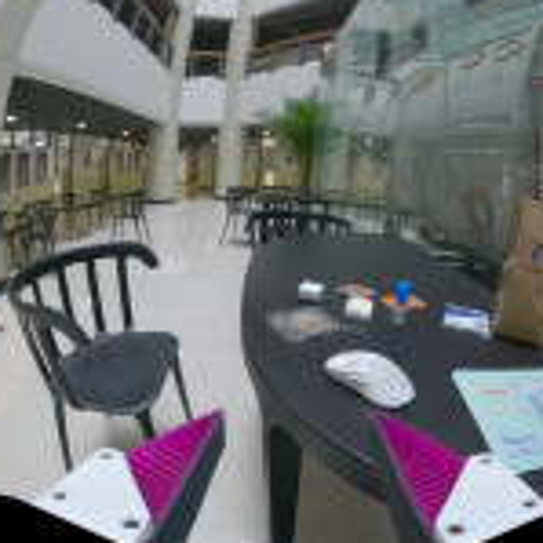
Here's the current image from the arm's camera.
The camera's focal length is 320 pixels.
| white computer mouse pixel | [369, 377] |
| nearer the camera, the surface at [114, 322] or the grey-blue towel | not in the image |
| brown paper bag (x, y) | [541, 271] |
